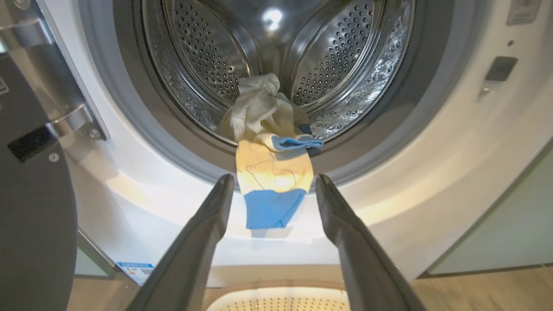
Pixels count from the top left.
[request] So how far away from us is point column 506, row 128 in this picture?
[A] 909 millimetres
[B] 203 millimetres
[C] 1920 millimetres
[D] 430 millimetres
[reply] B
[request] Estimate the distance that separates the blue sticker at column 136, row 269 and point column 58, row 165.
[A] 208 millimetres
[B] 316 millimetres
[reply] B
[request] how far away is the blue sticker at column 136, row 269 from the camera in this shot
[A] 399 millimetres
[B] 214 millimetres
[reply] A
[request] Compute the depth of the washing machine at column 432, row 172 in camera coordinates.
[A] 399 millimetres
[B] 166 millimetres
[C] 257 millimetres
[reply] C
